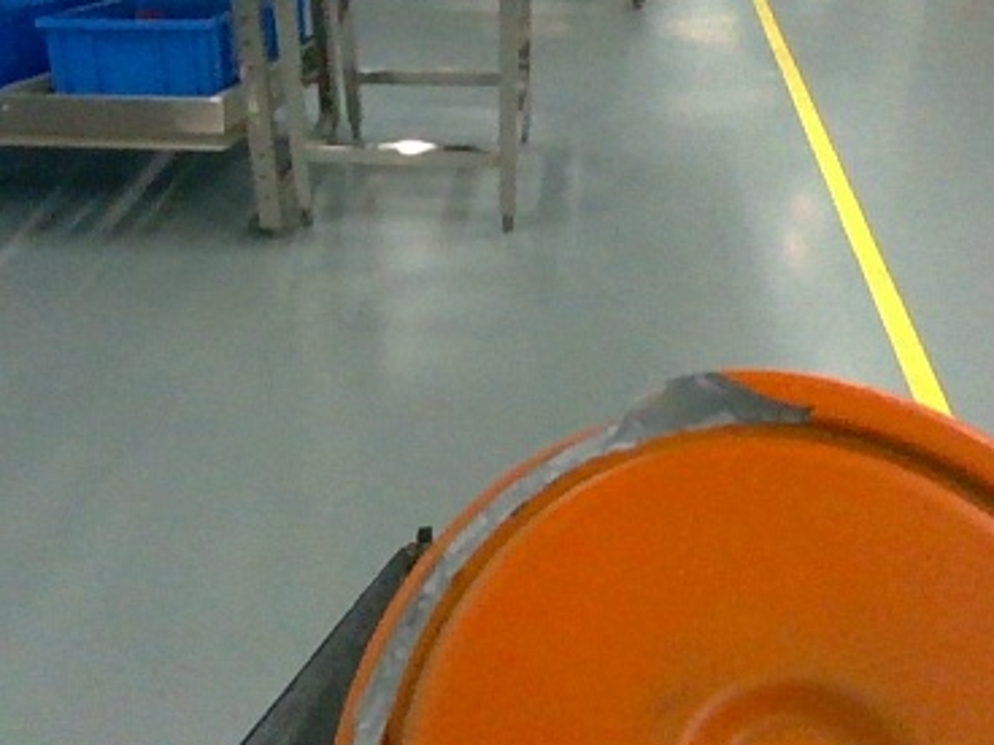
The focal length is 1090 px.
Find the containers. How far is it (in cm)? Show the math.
Pixel: (152, 39)
Edges: (44, 37), (233, 37)
Apparent size = 233 − 44 = 189 px
Real size ≈ 36.4 cm
Depth = focal length × real size / apparent size = 1090 × 36.4 / 189 = 209.9 cm
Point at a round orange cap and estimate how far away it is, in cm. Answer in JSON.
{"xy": [814, 716], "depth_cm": 7.6}
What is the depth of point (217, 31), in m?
2.17
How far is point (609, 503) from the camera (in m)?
0.08
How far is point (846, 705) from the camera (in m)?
0.08
